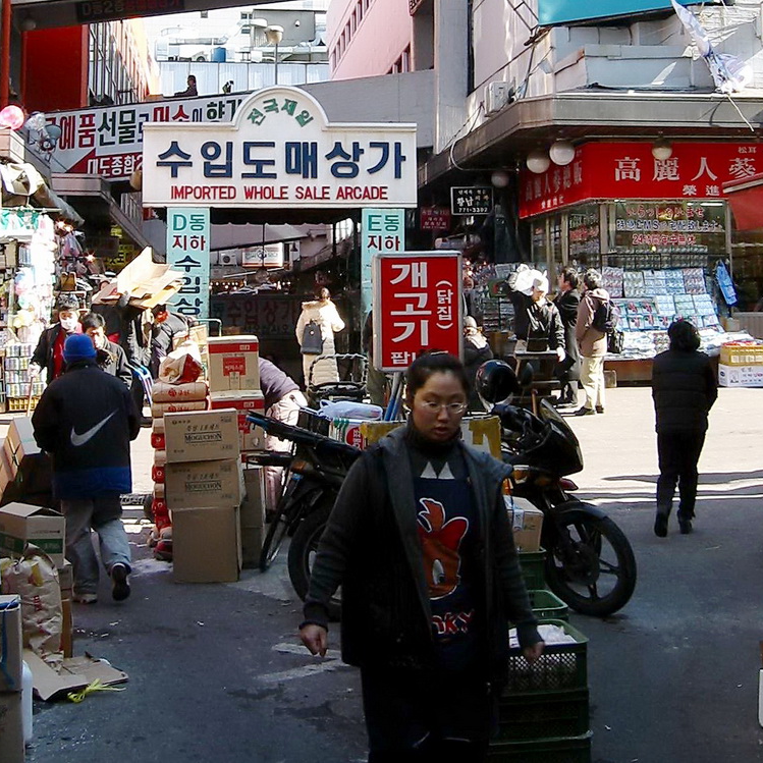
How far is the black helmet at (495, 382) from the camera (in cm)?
564.8
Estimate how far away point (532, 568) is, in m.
5.406
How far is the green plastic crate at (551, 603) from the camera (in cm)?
473.8
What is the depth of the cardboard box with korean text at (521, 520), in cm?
560.9
